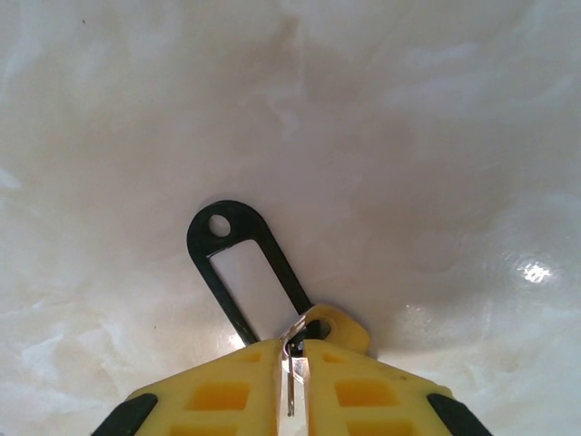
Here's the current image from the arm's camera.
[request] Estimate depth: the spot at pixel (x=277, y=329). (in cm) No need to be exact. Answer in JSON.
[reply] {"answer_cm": 10}
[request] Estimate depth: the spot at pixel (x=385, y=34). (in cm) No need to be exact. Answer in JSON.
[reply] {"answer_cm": 7}
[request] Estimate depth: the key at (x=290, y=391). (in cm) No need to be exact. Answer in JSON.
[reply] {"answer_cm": 11}
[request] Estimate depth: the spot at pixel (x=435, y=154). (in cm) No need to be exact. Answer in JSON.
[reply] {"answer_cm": 8}
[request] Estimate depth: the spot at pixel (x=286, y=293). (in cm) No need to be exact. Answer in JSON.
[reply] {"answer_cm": 10}
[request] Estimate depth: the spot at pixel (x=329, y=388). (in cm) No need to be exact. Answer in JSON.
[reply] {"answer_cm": 7}
